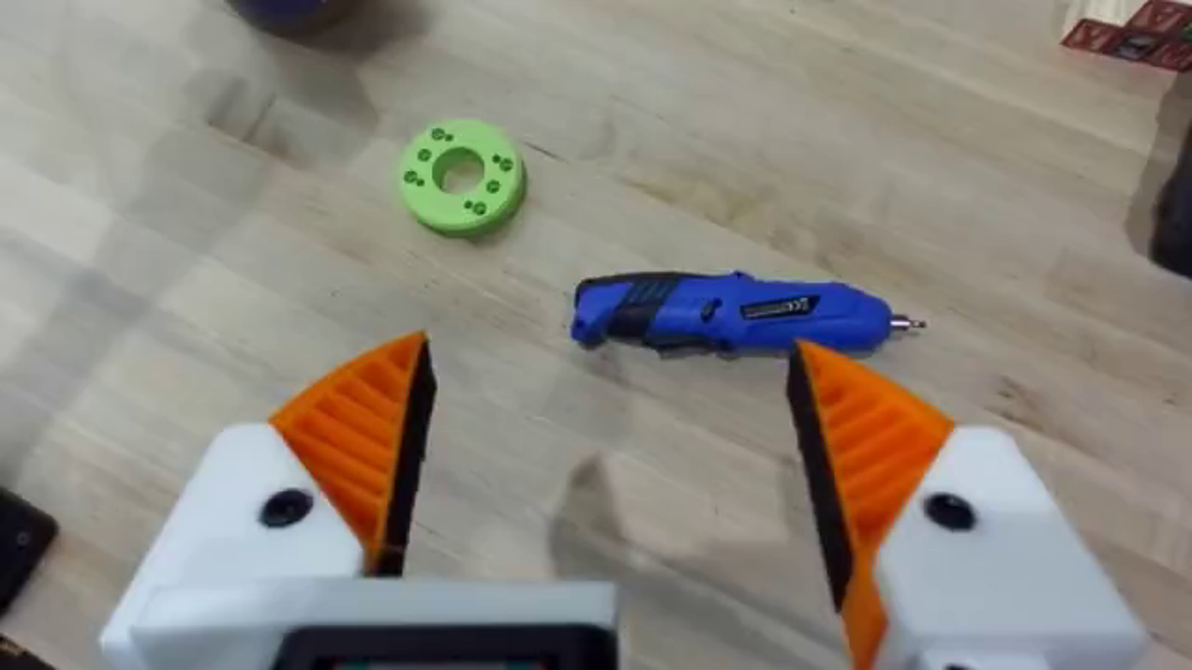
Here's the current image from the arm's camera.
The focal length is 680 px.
**Question:** Set the gripper width for the blue cylindrical powered screwdriver at pixel (731, 313): how wide is it, in inches? Number only.
**Answer:** 1.9

**Question:** What's the physical length of the blue cylindrical powered screwdriver at pixel (731, 313), in inches? Number only.
**Answer:** 7.9

**Question:** Give me the depth of the blue cylindrical powered screwdriver at pixel (731, 313). Measure in inches. Number only.
**Answer:** 16.8

